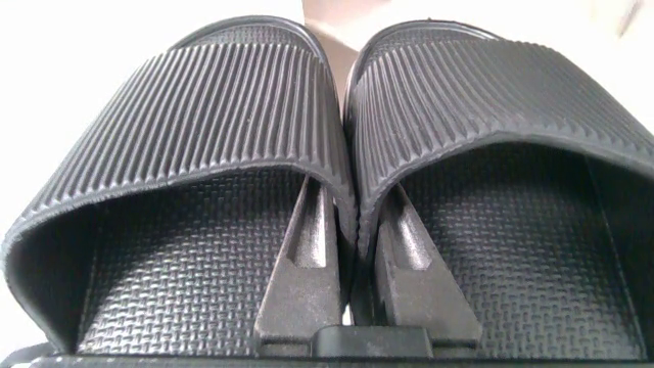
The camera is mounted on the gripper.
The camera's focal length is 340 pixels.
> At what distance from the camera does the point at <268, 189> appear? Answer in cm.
I'd say 14.3 cm.
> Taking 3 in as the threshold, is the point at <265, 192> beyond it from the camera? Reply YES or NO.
YES
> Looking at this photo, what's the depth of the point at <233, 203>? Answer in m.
Estimated at 0.139 m.
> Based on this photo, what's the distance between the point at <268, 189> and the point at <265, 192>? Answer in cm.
Roughly 0.2 cm.
